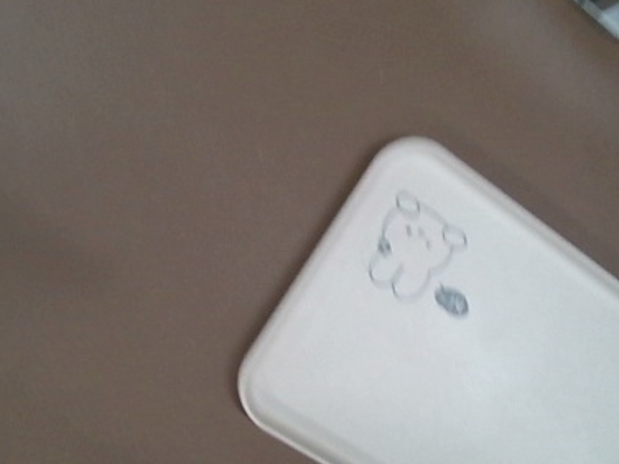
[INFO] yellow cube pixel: Not visible
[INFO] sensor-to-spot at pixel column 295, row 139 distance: 0.417 m
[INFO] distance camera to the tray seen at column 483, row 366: 0.442 m
